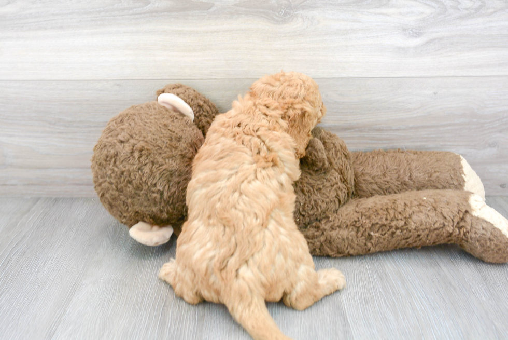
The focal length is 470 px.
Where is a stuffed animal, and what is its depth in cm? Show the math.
Location: (152, 162)
Opposite edges: (129, 232), (179, 84)
Apparent span = √((179 - 129)² + (232 - 84)²) = 156 px
True span ≈ 19.5 cm
Distance from the camera = focal length · true span / apparent span = 470 · 19.5 / 156 = 58.8 cm
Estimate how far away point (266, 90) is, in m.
0.564
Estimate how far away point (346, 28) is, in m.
0.639
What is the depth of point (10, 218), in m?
0.721
